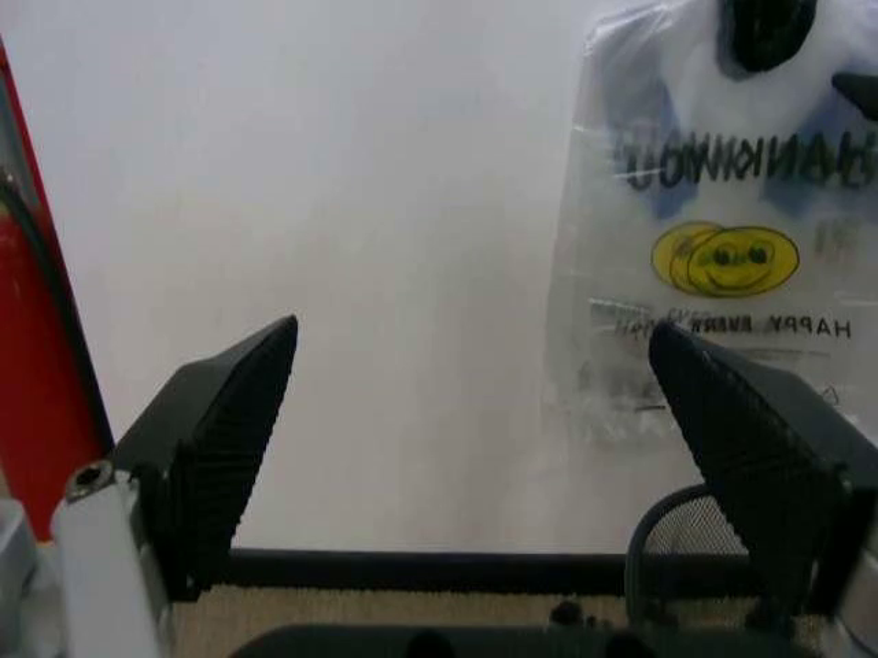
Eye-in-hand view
Query: How long is the yellow smiley located at x=703, y=259 in reality? No need to be exact.
Result: 0.16 m
Query: Guess how far the yellow smiley located at x=703, y=259 is from the lens. No need to be exact.
Result: 0.49 m
